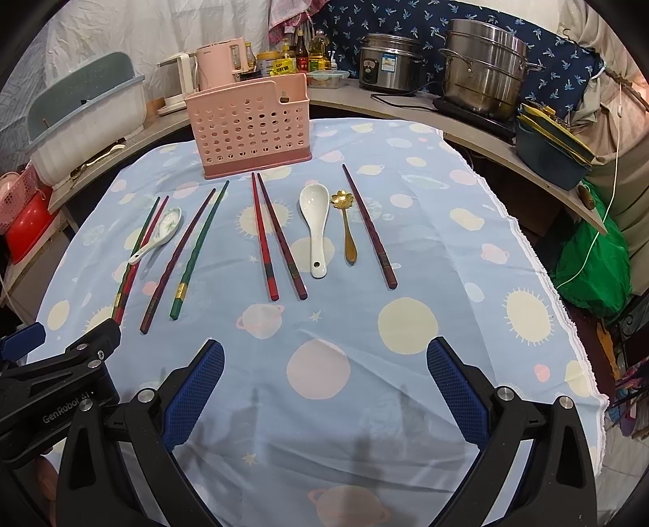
### At which pixel can you see the pink perforated utensil holder, and how far away, in metres?
(250, 128), 0.322 m

### What's the camera's distance to the gold spoon, in metres?
0.285 m

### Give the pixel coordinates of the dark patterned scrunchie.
There isn't a dark patterned scrunchie in this view.

### what's the real distance the white ceramic spoon at (316, 226) to the point at (149, 166)
Use metres.
0.438 m

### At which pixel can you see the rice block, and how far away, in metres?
I can't tell, because I don't see any rice block.

